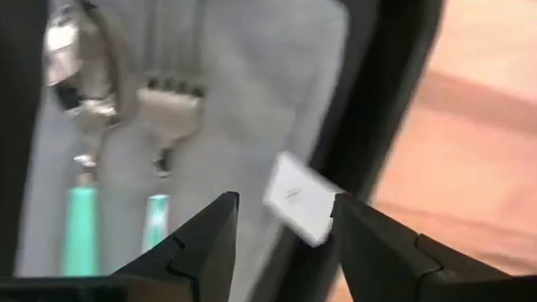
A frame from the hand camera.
Suppose the picture is mirrored top-to-bottom. Is the spoon near (78, 54) then to the left or right of the fork near (170, 110)?
Answer: left
If someone said the fork near (170, 110) is to the right of the spoon near (78, 54) in this photo, would they be right?
Answer: yes
In pixel coordinates where y counts downward from the top row, which of the fork near (170, 110) or the spoon near (78, 54) has the larger y value?
Answer: the fork
Calling sorted(objects, key=lambda o: o.y) on pixel coordinates with y pointing down, which is last, the fork near (170, 110) or the spoon near (78, 54)?
Answer: the fork
